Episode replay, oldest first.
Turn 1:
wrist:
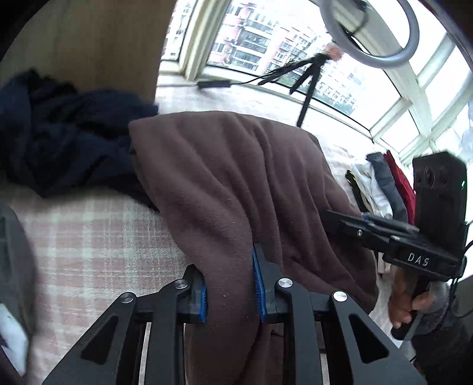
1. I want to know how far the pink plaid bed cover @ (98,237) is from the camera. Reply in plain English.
The camera is separated from the pink plaid bed cover @ (98,237) by 5.8 inches.
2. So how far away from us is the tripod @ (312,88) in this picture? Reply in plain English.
The tripod @ (312,88) is at a depth of 12.6 inches.
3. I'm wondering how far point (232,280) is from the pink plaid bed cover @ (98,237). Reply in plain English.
Between the pink plaid bed cover @ (98,237) and point (232,280), the distance is 6.0 inches.
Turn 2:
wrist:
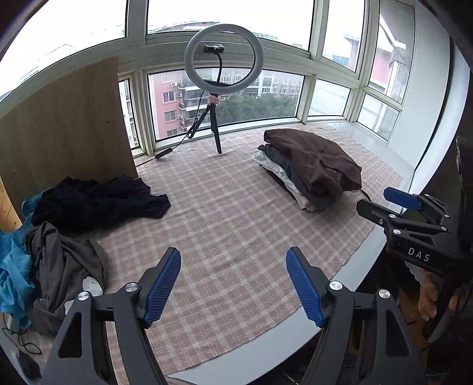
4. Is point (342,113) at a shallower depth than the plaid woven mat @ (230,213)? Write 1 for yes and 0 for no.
0
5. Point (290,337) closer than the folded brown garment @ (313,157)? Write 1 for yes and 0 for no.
1
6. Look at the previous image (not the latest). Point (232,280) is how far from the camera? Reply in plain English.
Point (232,280) sits 3.5 inches from the camera.
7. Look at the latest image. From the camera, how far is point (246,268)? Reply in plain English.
The distance between the lens and point (246,268) is 14.6 inches.
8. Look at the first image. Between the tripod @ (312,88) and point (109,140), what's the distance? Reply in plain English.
Measured point to point, the tripod @ (312,88) and point (109,140) are 15.4 inches apart.
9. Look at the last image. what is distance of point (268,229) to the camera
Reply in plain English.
From the lens, point (268,229) is about 17.6 inches away.
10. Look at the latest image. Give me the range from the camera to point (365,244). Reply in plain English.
Point (365,244) has a depth from the camera of 16.7 inches.
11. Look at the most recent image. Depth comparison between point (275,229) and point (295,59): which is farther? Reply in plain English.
Looking at point (275,229) and point (295,59), the one further back is point (295,59).
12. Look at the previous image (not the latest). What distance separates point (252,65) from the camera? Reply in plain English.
Point (252,65) is at a depth of 16.0 inches.
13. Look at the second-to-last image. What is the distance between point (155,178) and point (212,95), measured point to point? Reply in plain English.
The distance of point (155,178) from point (212,95) is about 12.4 inches.
